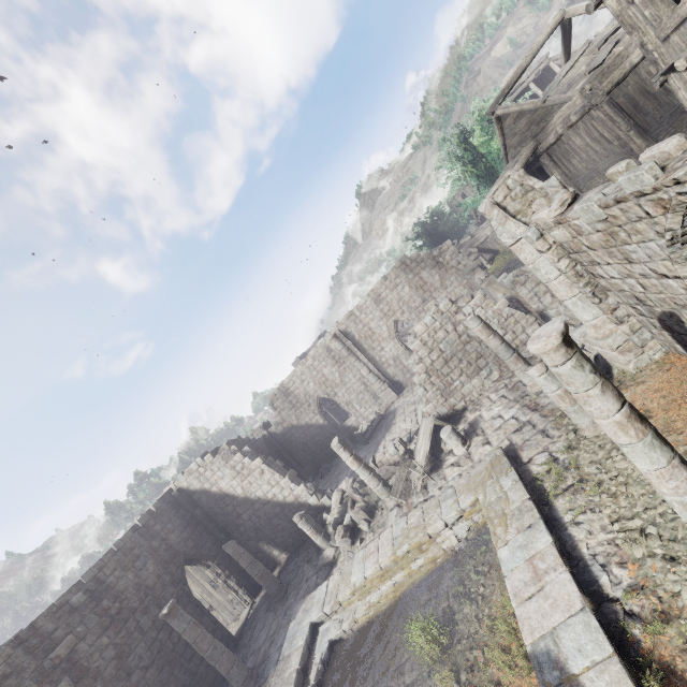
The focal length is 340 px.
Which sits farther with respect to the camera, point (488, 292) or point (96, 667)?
point (488, 292)

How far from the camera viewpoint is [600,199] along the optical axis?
19.6 ft

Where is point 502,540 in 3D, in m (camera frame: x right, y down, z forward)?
(3.54, 4.37, 7.62)

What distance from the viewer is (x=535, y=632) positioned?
5652 millimetres

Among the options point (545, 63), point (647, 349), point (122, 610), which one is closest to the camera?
point (647, 349)

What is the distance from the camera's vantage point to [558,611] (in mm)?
5617

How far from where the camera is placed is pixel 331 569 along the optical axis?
13.4 metres

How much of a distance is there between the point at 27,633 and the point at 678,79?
25.5m

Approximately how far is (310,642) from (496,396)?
1055 cm

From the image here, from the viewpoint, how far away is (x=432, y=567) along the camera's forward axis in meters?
9.62

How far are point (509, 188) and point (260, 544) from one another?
1923cm

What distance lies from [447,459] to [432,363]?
4.11m

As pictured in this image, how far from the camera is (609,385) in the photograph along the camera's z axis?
4.89 meters

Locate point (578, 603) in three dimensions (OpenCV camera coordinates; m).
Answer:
(3.74, 4.15, 5.47)

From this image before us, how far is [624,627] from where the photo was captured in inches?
199

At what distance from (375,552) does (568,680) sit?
7.00 meters

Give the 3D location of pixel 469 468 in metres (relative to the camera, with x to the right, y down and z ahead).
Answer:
(3.93, 3.89, 10.70)

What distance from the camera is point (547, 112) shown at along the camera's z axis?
1541 centimetres

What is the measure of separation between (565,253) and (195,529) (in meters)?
19.6

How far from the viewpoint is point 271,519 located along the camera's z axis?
1761 centimetres

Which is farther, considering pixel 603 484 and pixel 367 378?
pixel 367 378

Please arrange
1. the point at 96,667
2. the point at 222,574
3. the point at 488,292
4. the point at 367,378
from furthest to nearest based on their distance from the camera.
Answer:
the point at 367,378
the point at 488,292
the point at 222,574
the point at 96,667

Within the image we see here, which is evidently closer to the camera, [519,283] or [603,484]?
[603,484]
